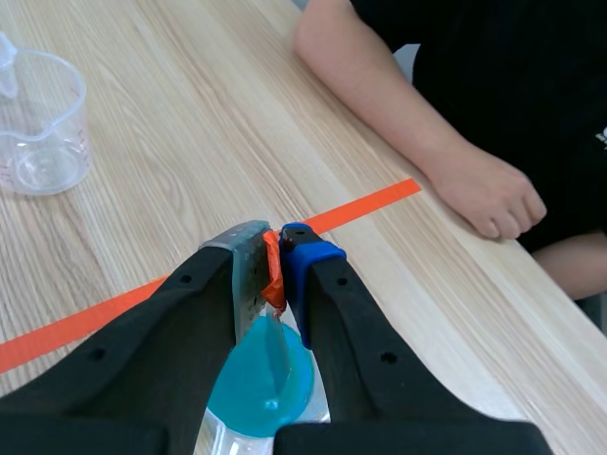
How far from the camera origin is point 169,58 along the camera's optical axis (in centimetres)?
46.5

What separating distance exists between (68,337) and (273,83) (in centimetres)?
35.8

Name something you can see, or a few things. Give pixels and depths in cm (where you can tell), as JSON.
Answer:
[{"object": "orange tag", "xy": [274, 275]}, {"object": "blue liquid", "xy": [259, 380], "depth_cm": 25.3}]

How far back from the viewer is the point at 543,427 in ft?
1.037

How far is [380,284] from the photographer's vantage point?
0.358m

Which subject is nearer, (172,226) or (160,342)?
(160,342)

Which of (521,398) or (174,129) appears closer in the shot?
(521,398)

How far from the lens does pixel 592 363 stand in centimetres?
36.1

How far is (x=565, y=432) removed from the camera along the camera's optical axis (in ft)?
1.041

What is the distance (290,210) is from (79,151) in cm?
18.7

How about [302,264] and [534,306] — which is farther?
[534,306]

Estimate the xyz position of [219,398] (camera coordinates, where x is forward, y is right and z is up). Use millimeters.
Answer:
(239, -52, -107)

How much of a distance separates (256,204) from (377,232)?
4.91 inches

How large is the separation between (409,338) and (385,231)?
111 millimetres

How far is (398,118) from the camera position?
43.9 centimetres

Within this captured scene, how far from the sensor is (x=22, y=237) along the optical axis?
306mm

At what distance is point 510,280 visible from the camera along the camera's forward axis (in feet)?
1.297

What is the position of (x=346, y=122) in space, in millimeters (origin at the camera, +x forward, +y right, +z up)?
(474, 53, 130)
